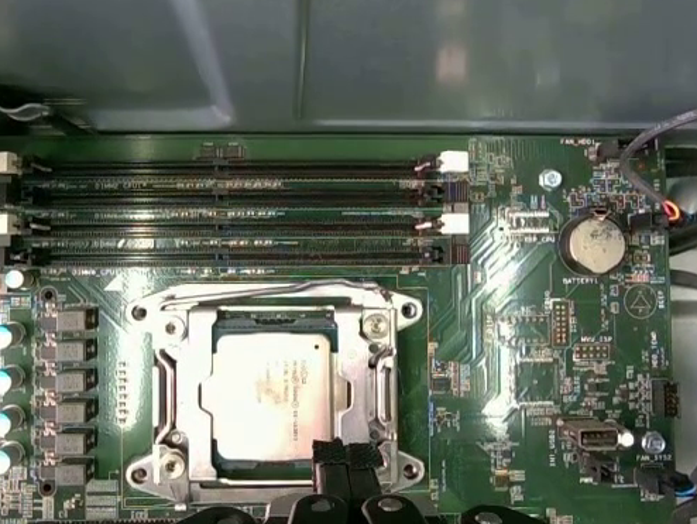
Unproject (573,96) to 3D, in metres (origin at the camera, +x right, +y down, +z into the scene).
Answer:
(0.067, -0.049, 0.169)

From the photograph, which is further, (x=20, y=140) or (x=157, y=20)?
(x=20, y=140)

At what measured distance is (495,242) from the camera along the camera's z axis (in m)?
0.203

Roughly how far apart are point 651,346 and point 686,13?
0.129 metres

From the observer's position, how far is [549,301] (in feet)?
0.672

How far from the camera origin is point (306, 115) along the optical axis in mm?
180

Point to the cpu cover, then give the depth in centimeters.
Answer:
(175, 390), 18.7 centimeters

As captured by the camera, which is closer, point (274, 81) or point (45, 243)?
point (274, 81)

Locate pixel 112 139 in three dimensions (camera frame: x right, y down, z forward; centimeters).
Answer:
(-8.3, -4.3, 19.0)

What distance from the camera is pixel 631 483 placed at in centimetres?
20.6

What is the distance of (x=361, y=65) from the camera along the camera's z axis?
0.460ft

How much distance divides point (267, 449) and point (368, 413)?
0.036 meters

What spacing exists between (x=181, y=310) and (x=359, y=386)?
0.215ft

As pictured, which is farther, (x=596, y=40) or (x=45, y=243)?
(x=45, y=243)

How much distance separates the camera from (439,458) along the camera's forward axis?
0.655 ft

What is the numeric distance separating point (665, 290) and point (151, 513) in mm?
199

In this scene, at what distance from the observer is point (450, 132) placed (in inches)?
8.02

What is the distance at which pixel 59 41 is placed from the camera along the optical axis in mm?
128
